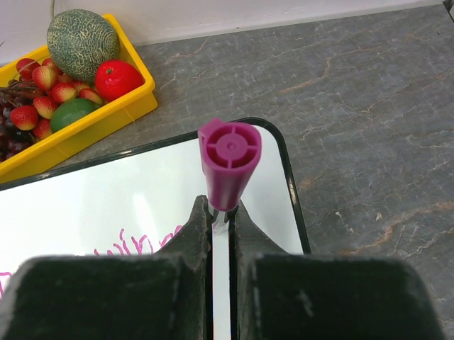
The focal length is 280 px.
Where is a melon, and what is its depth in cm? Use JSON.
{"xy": [82, 40], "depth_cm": 44.8}
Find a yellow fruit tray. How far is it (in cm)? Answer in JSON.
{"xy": [122, 111], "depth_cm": 44.7}
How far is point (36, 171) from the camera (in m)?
0.45
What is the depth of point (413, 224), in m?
0.33
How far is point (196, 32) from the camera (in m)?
0.57
